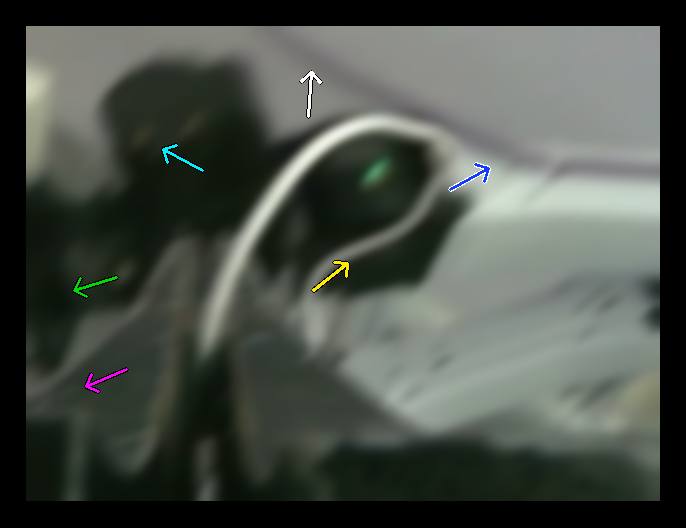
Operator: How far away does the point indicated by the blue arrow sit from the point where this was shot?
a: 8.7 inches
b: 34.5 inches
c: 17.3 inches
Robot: c
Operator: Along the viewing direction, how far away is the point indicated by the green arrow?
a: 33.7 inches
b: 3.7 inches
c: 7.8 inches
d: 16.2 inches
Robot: d
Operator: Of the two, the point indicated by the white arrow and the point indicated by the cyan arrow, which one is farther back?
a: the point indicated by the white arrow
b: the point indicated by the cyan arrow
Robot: a
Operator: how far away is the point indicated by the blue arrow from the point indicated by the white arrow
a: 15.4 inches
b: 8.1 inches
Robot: a
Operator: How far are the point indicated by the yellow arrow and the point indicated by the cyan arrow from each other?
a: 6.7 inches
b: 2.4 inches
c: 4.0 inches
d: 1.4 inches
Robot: c
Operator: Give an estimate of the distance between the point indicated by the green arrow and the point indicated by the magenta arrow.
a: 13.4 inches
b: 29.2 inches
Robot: a
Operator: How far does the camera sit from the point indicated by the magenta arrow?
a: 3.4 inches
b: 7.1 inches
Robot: a
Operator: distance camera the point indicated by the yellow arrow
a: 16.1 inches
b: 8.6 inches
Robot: a
